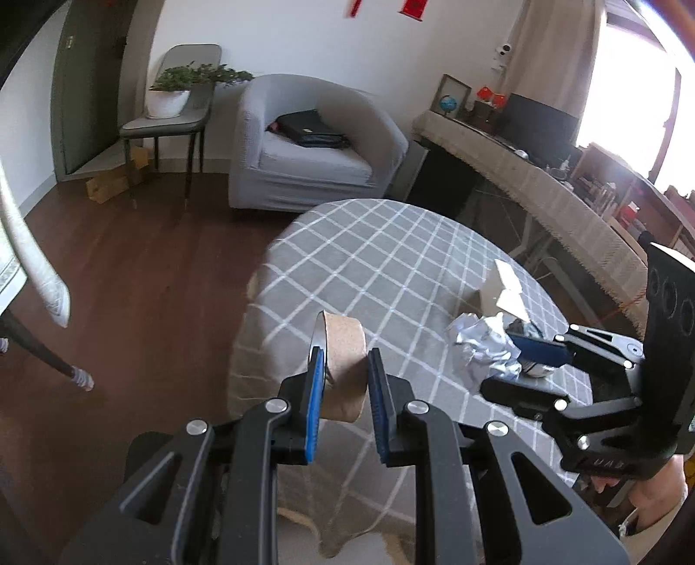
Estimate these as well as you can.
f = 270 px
foreground pick, the point at <469, 194> vs the point at <274, 436> = point at <274, 436>
the point at <274, 436> ↔ the point at <307, 141> distance (inches) = 46.4
the point at <282, 174> distance from lens (inches) = 37.0
